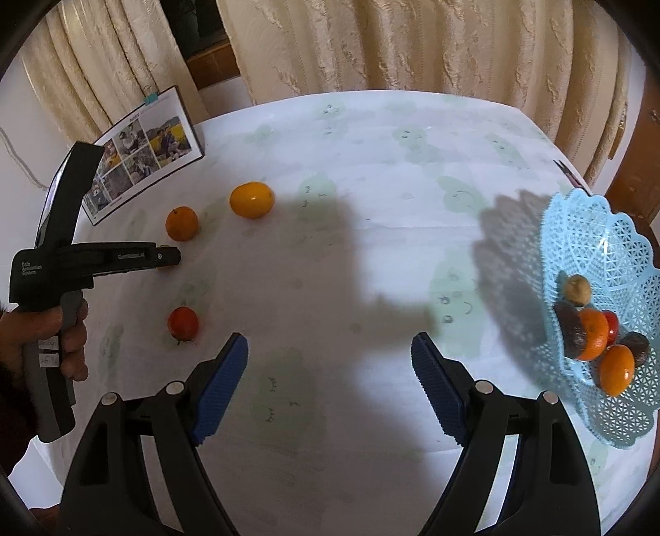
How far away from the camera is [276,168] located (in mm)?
286

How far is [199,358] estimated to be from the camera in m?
0.17

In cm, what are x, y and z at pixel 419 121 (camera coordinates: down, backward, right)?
(-21.5, -30.2, 13.3)

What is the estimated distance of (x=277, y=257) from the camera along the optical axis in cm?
21.3

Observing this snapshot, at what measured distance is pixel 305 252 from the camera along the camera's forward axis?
211 millimetres

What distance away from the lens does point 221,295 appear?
0.20 metres

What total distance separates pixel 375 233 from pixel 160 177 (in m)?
0.38

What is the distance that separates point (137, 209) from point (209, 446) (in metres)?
0.37

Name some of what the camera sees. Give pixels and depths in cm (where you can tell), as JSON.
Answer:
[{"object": "red tomato", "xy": [182, 324], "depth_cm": 17.3}, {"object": "whole basket", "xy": [610, 264]}]

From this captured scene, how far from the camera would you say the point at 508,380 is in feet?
0.41

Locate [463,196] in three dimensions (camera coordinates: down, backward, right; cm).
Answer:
(-7.3, -21.6, 13.3)

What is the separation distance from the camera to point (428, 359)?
9.2 centimetres

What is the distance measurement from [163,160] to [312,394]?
42.3 centimetres

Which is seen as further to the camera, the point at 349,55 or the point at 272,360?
the point at 349,55

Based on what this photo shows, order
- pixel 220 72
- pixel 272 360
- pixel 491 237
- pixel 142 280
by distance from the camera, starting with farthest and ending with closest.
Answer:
pixel 220 72
pixel 142 280
pixel 491 237
pixel 272 360

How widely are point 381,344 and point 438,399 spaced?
8.1cm

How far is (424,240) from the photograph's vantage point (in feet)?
0.65

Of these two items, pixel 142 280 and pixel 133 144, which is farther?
pixel 133 144
